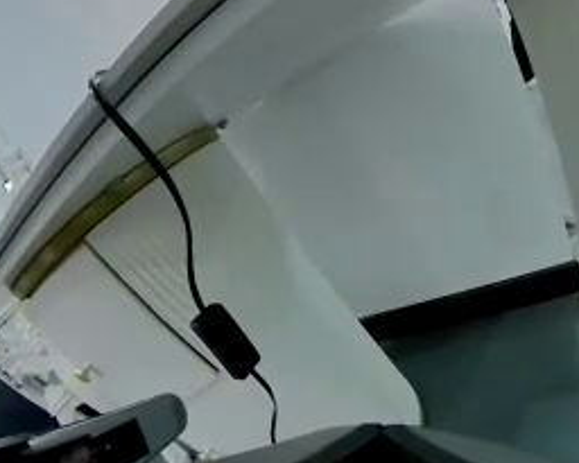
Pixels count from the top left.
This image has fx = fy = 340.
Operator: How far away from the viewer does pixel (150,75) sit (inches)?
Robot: ~7.6 inches
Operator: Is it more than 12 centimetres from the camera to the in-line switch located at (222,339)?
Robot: yep
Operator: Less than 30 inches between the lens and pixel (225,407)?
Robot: yep
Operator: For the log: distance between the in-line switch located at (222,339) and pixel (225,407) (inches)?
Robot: ~10.0 inches
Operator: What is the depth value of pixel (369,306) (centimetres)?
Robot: ~92.4 centimetres
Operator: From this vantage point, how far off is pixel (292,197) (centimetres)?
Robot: ~82.7 centimetres
